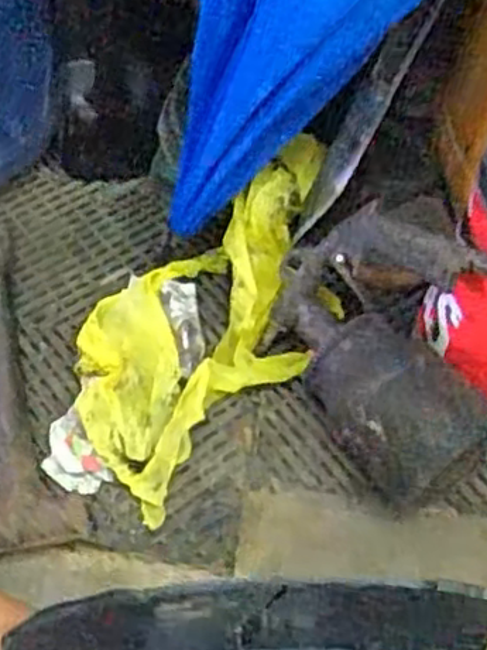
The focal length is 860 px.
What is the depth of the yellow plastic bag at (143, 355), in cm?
78.6
